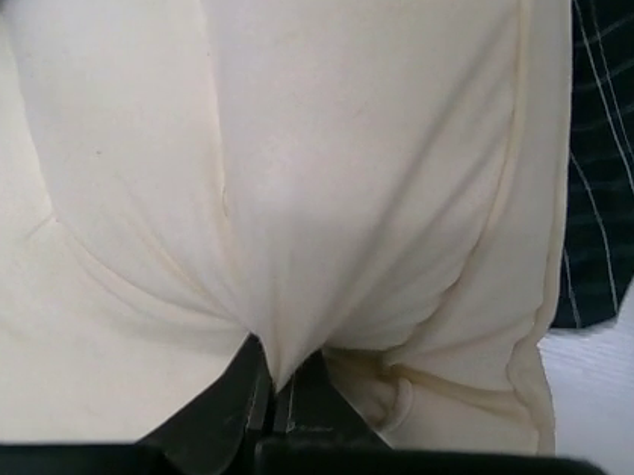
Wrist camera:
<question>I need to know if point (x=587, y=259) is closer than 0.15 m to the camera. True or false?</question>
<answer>false</answer>
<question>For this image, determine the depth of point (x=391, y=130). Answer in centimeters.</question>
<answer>That's 14.6 cm.</answer>
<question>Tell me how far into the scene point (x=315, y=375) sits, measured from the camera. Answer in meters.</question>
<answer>Maybe 0.108 m.</answer>
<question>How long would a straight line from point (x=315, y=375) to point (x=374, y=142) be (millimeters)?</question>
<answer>I'd say 62 mm.</answer>
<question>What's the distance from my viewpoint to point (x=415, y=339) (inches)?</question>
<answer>It's about 5.8 in away.</answer>
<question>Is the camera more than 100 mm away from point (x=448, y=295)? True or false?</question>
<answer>true</answer>
